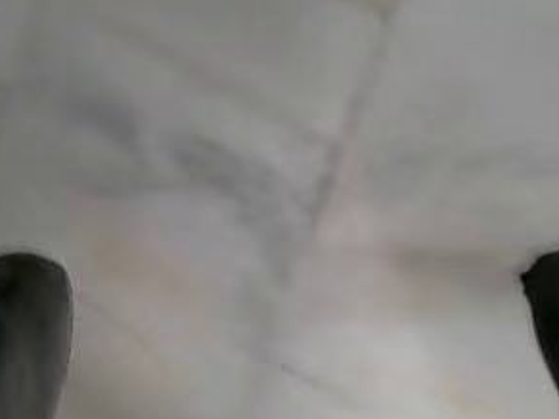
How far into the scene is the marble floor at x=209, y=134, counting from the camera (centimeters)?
62.2 centimeters
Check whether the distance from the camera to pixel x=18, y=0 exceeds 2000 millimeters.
no
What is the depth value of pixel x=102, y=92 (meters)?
0.616 meters
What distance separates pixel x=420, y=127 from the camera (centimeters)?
63.1 centimeters
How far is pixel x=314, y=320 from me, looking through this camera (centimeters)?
62.6 centimeters
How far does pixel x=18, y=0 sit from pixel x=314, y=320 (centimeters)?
36.1 centimeters
